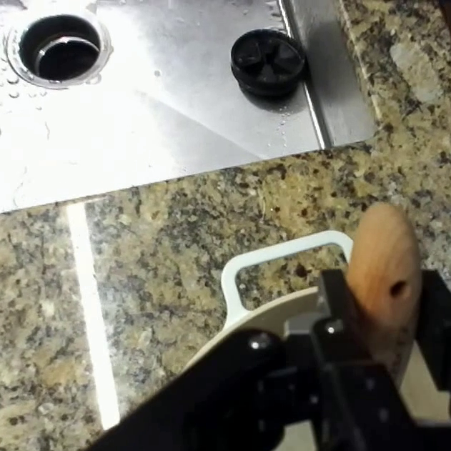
I'm about to grab the black drain stopper at pixel (268, 54). How wide is it? Answer: 3.3 in
Which of the two, the black drain stopper at pixel (268, 54) or the handle at pixel (325, 238), is further from the camera? Answer: The black drain stopper
